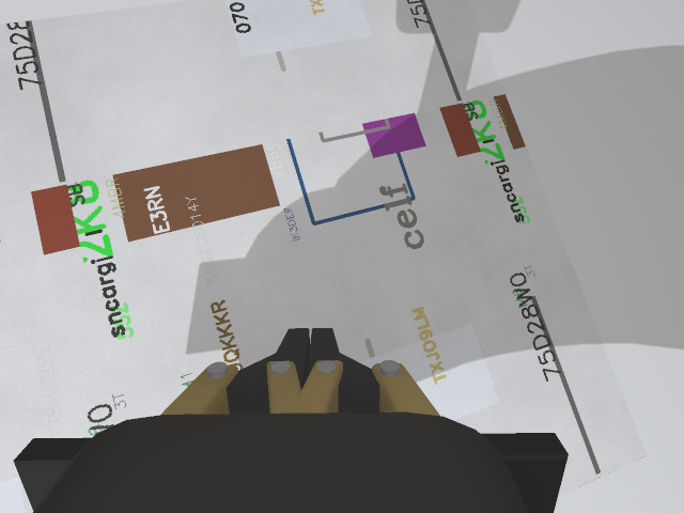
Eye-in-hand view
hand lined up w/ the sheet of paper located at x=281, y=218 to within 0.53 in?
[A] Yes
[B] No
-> [B]
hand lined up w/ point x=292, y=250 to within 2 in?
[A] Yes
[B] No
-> [A]
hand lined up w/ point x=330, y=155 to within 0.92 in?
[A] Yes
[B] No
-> [B]
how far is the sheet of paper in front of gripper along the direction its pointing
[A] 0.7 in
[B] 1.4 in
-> [B]
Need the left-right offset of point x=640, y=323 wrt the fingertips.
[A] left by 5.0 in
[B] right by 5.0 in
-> [B]
